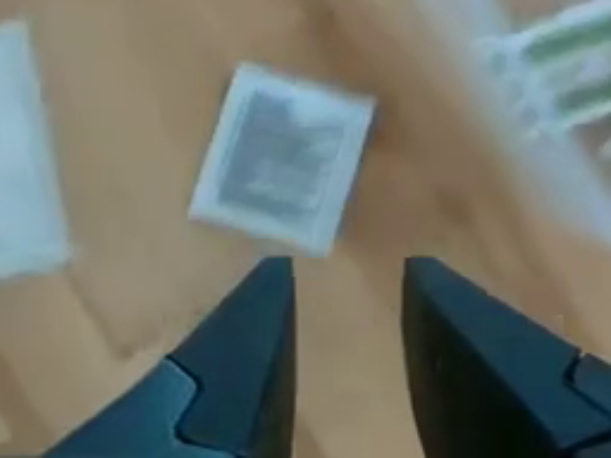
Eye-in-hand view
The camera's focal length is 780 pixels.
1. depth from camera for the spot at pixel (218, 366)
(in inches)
Looks like 2.9in.
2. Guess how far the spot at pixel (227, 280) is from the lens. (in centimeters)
It's 27.2cm away.
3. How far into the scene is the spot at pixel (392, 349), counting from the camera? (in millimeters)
The depth is 272mm.
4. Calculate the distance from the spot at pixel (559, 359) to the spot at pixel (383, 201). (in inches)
About 7.8in, straight-line.
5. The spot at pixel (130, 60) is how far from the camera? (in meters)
I'd say 0.273m.
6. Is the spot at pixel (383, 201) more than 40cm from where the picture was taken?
no
